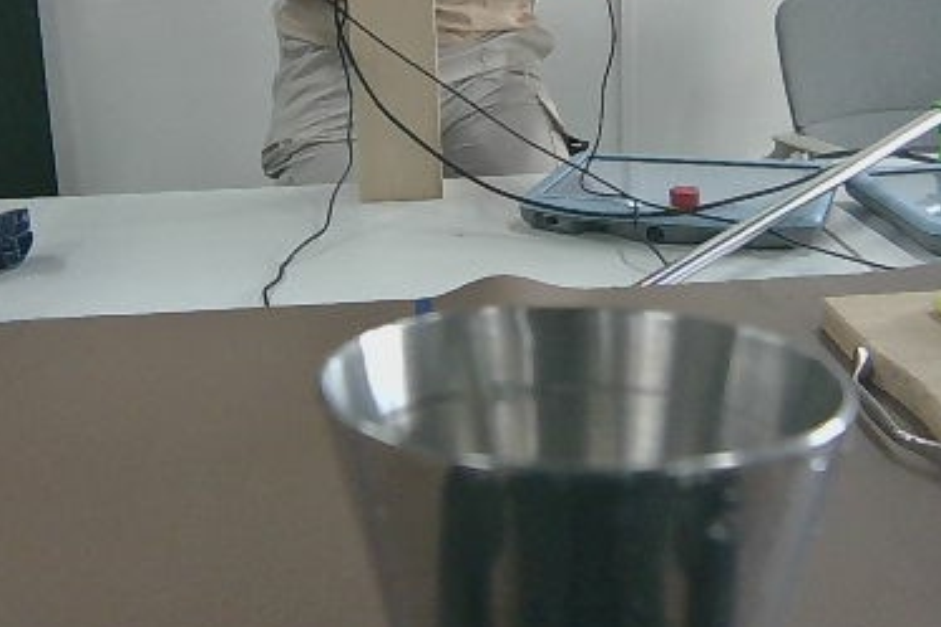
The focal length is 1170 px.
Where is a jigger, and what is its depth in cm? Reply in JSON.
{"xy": [527, 567], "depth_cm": 20.7}
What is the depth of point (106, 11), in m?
2.502
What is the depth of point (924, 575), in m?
0.412
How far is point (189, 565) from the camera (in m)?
0.435
